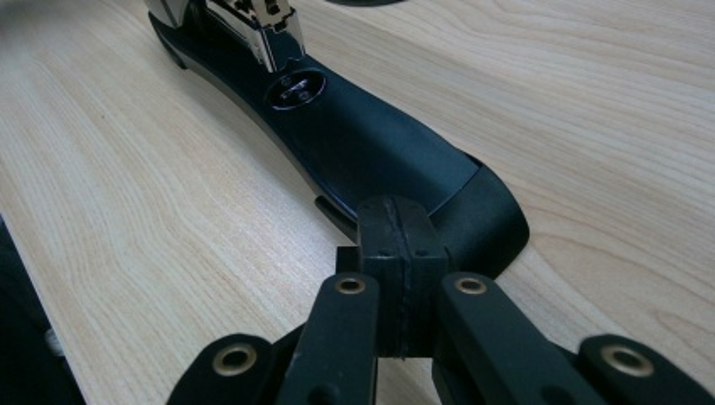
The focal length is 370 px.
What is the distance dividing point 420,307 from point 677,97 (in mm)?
155

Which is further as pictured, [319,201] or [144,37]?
[144,37]

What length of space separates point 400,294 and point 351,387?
3.0 cm

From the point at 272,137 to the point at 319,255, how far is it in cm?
6.0

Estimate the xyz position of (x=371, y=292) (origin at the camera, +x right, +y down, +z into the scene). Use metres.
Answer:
(0.003, 0.017, 0.067)

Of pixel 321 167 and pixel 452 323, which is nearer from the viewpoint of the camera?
pixel 452 323

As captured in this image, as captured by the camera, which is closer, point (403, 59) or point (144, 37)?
point (403, 59)

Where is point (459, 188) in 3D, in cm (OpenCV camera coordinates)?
(3.4, -0.5, 12.1)

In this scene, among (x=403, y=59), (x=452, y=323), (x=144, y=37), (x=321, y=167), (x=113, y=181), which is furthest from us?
(x=144, y=37)

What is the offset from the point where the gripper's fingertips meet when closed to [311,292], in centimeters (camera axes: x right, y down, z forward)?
(-2.4, 2.3, 0.9)

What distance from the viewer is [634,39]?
17.4 cm

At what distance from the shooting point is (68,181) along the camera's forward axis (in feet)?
0.542

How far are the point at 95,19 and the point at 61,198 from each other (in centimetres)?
16.9

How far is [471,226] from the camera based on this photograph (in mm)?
116

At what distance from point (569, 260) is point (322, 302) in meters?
0.091

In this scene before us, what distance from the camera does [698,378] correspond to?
9.5cm

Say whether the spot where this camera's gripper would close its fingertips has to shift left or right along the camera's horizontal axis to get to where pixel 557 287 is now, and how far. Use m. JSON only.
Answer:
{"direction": "right", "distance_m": 0.053}

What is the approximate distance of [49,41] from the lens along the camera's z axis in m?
0.246

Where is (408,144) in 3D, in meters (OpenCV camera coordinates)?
(0.019, -0.021, 0.133)

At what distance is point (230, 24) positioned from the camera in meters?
0.165

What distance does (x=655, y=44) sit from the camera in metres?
0.171

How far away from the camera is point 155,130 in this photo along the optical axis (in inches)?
7.01

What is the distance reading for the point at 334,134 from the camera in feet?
0.469

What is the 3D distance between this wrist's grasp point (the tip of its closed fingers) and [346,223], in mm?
12

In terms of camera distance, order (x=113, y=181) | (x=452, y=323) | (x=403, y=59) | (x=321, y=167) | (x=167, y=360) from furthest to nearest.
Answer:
1. (x=403, y=59)
2. (x=113, y=181)
3. (x=321, y=167)
4. (x=167, y=360)
5. (x=452, y=323)

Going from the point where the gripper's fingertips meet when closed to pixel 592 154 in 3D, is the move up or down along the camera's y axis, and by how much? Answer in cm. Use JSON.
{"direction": "up", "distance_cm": 2.5}

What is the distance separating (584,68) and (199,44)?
0.616 feet
